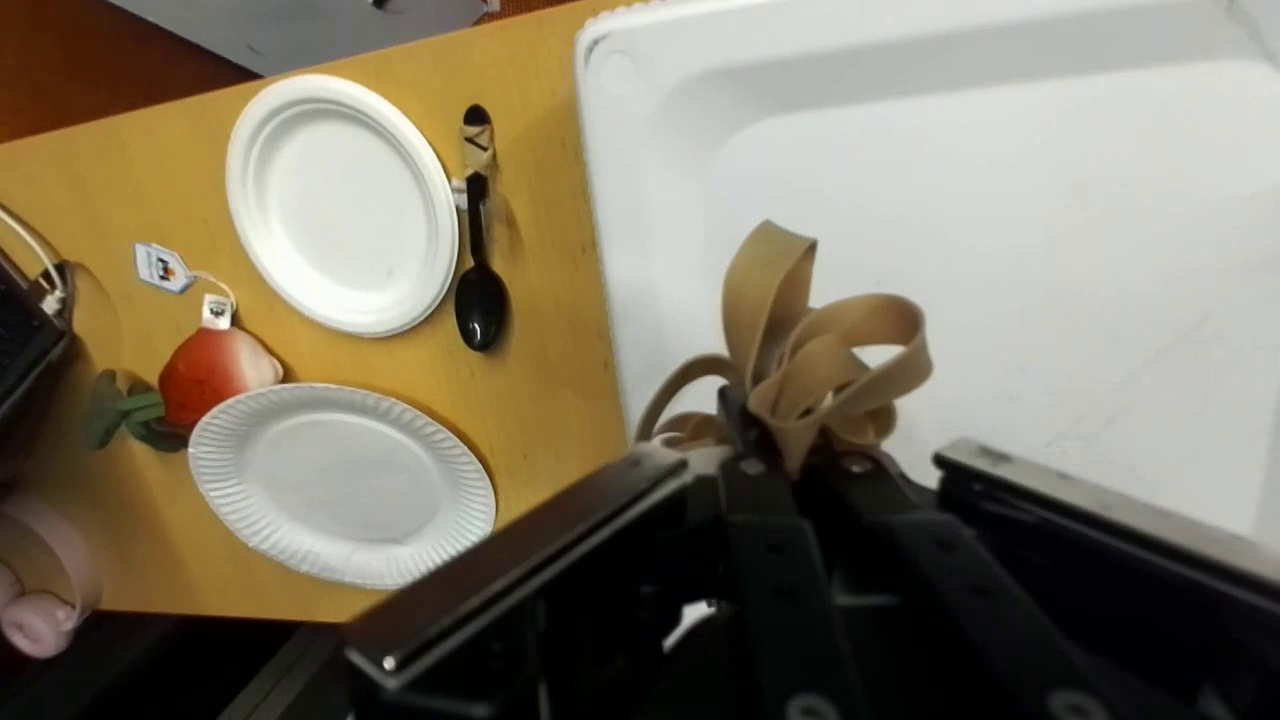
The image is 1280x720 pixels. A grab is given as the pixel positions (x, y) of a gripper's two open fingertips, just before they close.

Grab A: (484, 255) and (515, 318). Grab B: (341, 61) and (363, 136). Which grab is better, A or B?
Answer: B

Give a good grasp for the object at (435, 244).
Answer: [[395, 283], [419, 339]]

